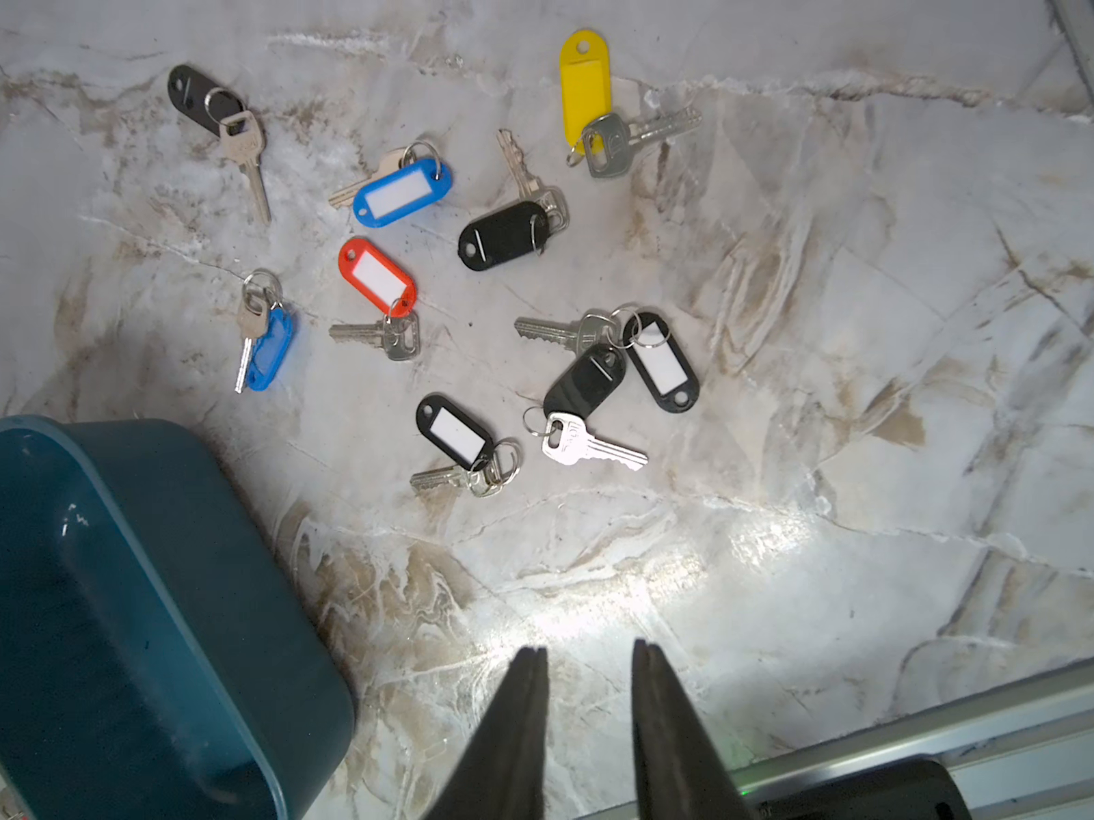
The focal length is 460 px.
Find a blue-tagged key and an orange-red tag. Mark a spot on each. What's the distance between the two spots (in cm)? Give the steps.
Blue-tagged key: pixel (416, 186), depth ≈ 22.2 cm
Orange-red tag: pixel (370, 271), depth ≈ 23.7 cm
Offset in the image plane ≈ 4.5 cm
Depth offset = 23.7 − 22.2 = 1.5 cm
Total distance = √(offset in the image plane² + depth offset²) = √(4.5² + 1.5²) = 4.7 cm
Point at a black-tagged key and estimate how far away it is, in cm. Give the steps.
Location: (447, 425)
Edges: (419, 403), (488, 460)
Size in the image = √((488 − 419)² + (460 − 403)²) = 89 px
Actual size ≈ 4.7 cm
Distance from the camera = focal length × actual size / size in the image = 460 × 4.7 / 89 = 24.3 cm
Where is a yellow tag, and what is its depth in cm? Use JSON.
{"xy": [584, 55], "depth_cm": 20.7}
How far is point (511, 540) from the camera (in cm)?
24.5
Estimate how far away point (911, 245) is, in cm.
19.4
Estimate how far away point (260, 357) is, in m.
0.256
